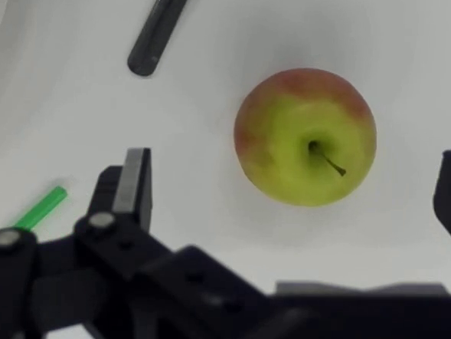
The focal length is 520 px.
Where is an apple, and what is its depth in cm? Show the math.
Location: (306, 137)
Edge pixels: (235, 138), (376, 138)
Size in the image = 376 - 235 = 141 px
Real size ≈ 6.5 cm
Distance from the camera = focal length * real size / size in the image = 520 * 6.5 / 141 = 24.0 cm
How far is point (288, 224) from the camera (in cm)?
30.9
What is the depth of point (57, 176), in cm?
29.9
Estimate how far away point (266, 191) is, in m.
0.251
